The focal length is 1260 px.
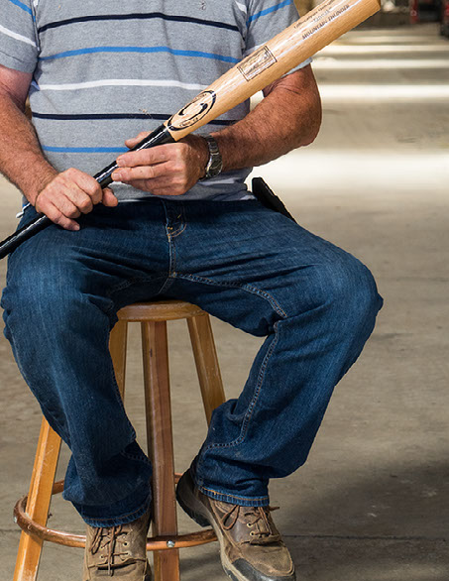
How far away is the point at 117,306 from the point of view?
2477 mm

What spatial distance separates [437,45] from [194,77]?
26.0 metres

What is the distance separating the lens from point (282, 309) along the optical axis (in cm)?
246

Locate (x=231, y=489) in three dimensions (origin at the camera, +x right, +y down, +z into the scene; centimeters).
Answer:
(1, 39, 251)

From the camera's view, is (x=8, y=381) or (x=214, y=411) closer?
(x=214, y=411)

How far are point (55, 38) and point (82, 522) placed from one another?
4.18ft

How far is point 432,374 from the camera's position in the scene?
4441mm

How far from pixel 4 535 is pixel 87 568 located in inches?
27.8

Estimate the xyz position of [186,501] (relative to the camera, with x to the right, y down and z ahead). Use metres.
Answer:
(-0.08, 0.44, 2.66)

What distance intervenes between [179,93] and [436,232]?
4530mm

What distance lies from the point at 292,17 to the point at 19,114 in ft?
2.08

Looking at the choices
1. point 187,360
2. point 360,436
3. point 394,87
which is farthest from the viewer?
point 394,87

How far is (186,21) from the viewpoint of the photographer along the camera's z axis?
261 centimetres

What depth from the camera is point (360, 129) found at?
11.9m

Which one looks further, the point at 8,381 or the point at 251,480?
the point at 8,381

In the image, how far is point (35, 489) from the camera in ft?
8.46

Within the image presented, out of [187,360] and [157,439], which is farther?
[187,360]

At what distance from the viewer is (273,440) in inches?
96.7

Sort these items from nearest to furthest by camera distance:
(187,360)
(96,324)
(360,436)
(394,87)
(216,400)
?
(96,324), (216,400), (360,436), (187,360), (394,87)

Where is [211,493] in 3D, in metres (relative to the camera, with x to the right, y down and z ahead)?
(-0.03, 0.40, 2.53)

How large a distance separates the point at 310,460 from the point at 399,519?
46 cm

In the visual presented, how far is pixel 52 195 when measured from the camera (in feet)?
7.95

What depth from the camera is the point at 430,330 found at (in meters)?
5.00
